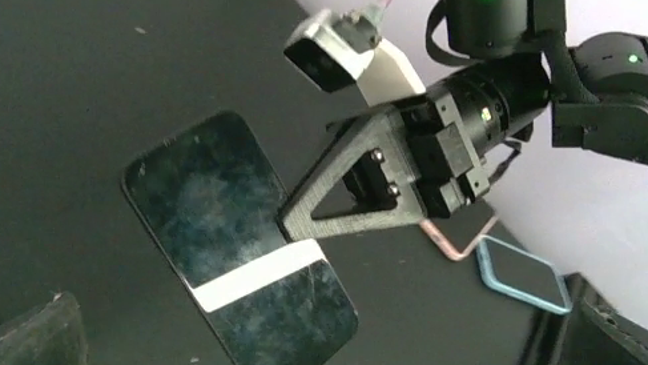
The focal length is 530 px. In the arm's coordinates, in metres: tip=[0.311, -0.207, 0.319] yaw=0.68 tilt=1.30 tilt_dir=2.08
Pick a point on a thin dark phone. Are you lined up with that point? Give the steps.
Thin dark phone: pixel (206, 193)
Spot straight below the gripper: below the image
Error right in the image ≈ 0.002 m
Error up in the image ≈ 0.126 m
Image right, in the arm's axes = (cos(yaw), sin(yaw)) = (cos(0.68), sin(0.68)) = (0.778, 0.629)
Image up, in the arm's axes = (-sin(yaw), cos(yaw)) = (-0.629, 0.778)
Move = error right × image right + error up × image up = 0.002 × (0.778, 0.629) + 0.126 × (-0.629, 0.778) = (-0.078, 0.099) m
Target = tip + move = (0.311, -0.207) + (-0.078, 0.099) = (0.233, -0.108) m
Length of the move = √((-0.078)² + 0.099²) = 0.126 m
Lined up (within 0.02 m)? 0.126 ≥ 0.02, so no
